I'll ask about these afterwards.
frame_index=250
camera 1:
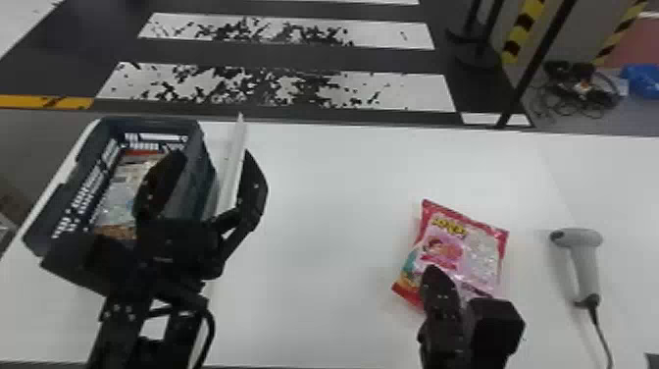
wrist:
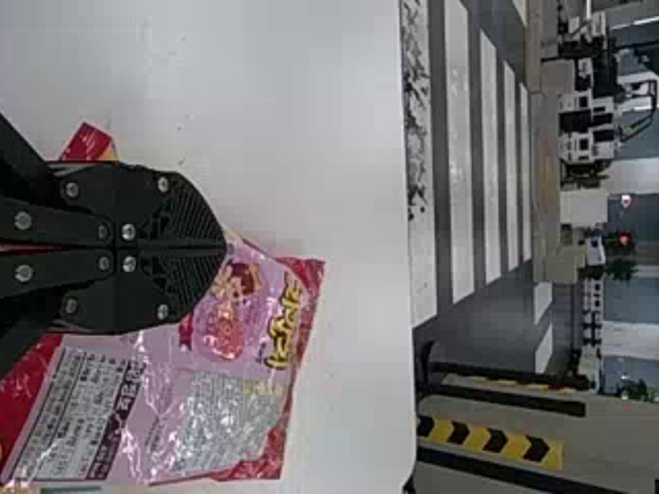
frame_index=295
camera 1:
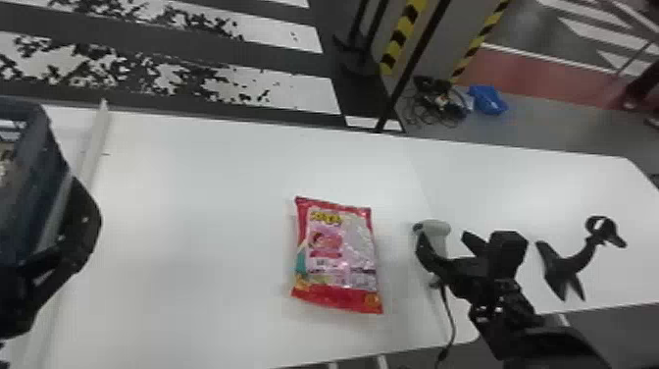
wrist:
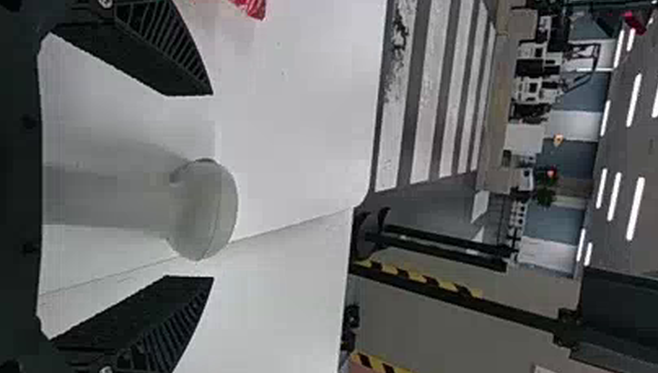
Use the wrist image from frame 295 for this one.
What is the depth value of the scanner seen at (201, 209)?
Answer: roughly 0.22 metres
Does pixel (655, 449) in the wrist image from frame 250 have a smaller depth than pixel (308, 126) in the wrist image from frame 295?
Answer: no
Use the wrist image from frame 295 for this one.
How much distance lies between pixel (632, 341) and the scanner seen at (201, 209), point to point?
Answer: roughly 1.37 metres
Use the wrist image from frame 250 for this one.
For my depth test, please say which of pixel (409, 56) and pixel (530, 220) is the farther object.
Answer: pixel (530, 220)
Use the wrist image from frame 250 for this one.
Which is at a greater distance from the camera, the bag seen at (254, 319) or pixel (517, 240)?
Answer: pixel (517, 240)
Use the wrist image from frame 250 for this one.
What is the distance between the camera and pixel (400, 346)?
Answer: roughly 0.62 metres
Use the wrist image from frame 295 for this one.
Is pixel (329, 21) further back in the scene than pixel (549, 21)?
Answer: no
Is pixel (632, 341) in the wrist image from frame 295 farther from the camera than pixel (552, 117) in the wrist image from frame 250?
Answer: no
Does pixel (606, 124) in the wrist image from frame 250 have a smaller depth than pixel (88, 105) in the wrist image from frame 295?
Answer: no
